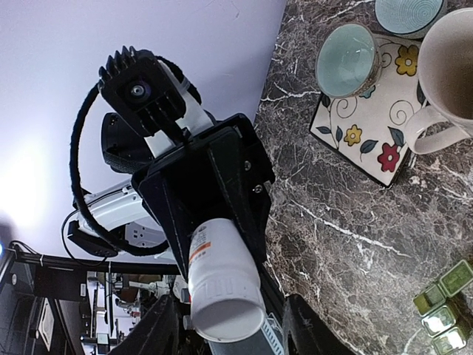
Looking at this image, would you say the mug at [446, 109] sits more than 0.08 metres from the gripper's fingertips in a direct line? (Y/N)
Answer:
Y
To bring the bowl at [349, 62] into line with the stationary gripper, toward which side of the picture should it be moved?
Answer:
left
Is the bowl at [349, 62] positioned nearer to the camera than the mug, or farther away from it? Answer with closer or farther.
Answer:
farther
